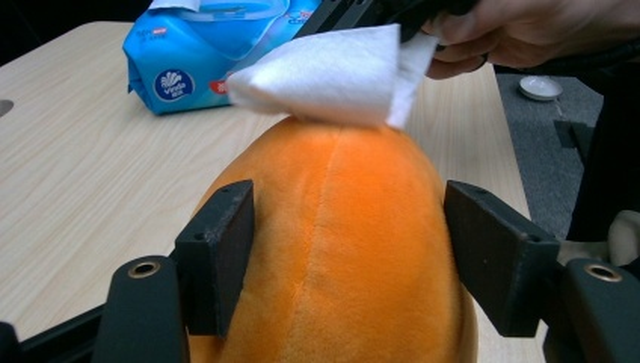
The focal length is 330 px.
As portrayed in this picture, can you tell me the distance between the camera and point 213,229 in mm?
68

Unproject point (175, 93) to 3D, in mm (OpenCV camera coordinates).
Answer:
(-131, -80, 298)

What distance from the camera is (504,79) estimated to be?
1499 millimetres

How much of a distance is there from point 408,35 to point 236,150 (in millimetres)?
185

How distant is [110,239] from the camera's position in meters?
0.218

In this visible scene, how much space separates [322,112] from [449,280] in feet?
0.186

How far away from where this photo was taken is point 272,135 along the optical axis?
103 mm

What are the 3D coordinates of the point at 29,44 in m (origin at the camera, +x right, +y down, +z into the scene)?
(-1.042, -0.491, 1.171)

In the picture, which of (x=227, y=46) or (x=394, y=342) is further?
(x=227, y=46)

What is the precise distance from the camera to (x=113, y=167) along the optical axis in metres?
0.270

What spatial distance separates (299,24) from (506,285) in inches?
10.95

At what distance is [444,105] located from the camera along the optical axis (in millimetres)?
308

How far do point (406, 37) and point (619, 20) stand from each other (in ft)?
0.452

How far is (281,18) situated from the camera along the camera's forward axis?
0.959ft

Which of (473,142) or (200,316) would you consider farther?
(473,142)

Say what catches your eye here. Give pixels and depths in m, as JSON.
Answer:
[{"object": "folded white wipe", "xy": [332, 71], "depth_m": 0.104}, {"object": "orange plush ball", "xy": [340, 250], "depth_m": 0.076}]

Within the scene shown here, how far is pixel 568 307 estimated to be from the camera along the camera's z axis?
0.061 meters
